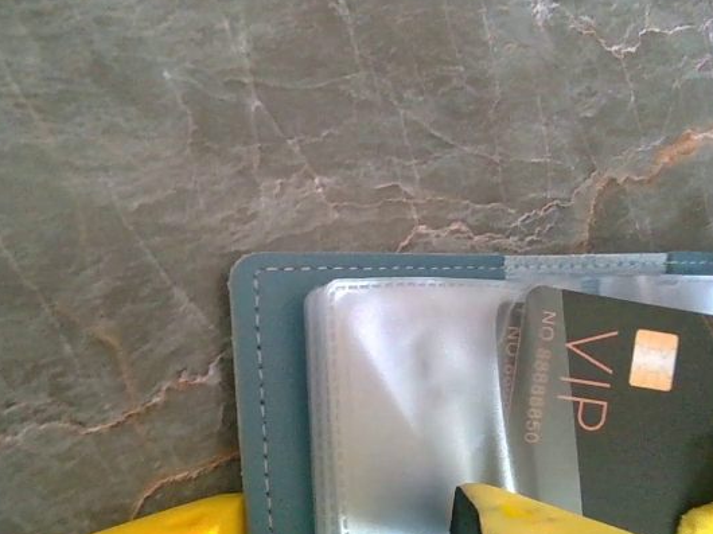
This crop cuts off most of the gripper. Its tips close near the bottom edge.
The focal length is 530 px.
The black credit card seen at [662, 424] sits 6 cm from the gripper's fingertips.
